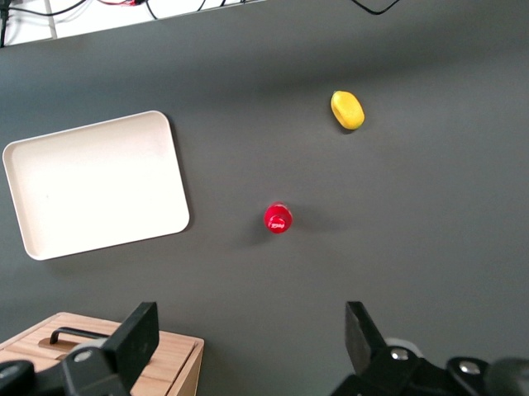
### Compute the position of the bottle relative to the camera in cm. Axis convention: x right, y down, z forward.
[1.9, 3.2, 52.1]

